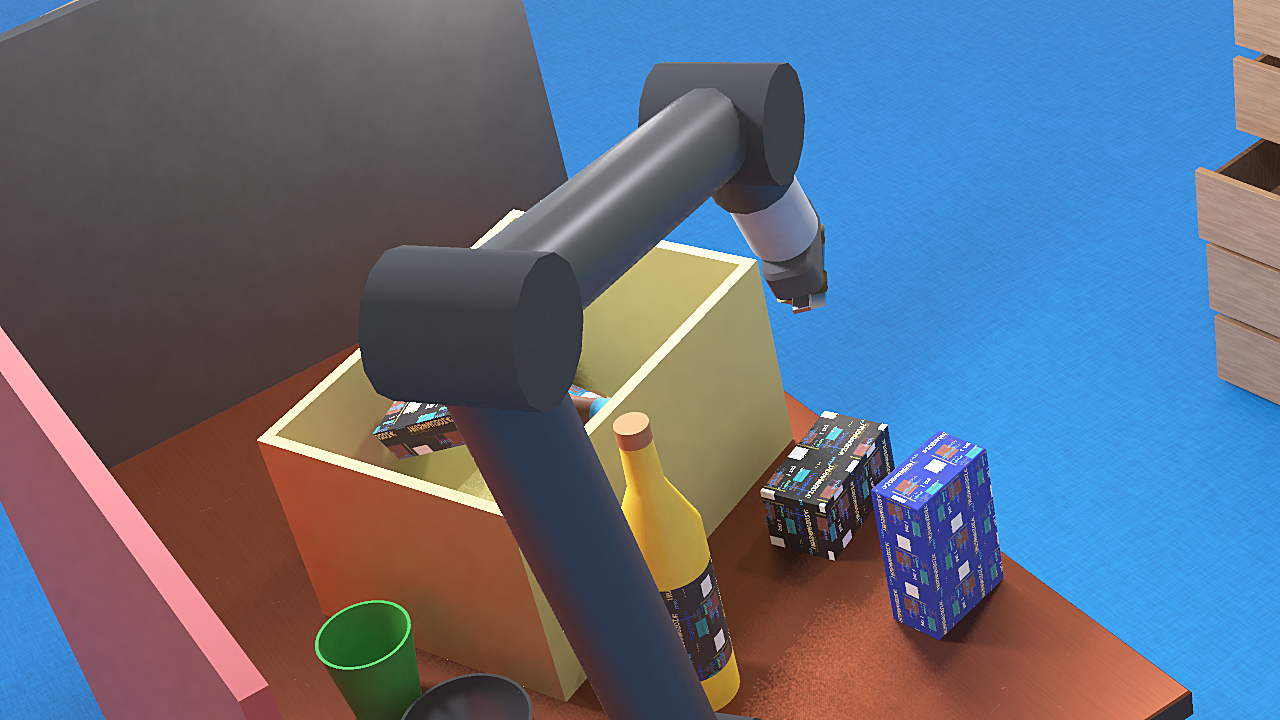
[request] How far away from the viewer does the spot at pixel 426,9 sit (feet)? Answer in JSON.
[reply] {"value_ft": 7.8}
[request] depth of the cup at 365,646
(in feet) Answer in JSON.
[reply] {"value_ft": 6.6}
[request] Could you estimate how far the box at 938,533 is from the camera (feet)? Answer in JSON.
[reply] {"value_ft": 6.2}
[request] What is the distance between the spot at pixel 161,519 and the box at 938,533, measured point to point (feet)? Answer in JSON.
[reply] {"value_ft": 2.9}
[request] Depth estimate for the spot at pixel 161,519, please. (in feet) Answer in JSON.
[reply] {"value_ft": 7.6}
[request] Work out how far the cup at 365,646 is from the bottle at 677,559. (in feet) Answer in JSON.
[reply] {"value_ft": 1.2}
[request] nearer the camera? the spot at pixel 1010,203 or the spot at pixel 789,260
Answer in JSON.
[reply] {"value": "spot at pixel 789,260"}
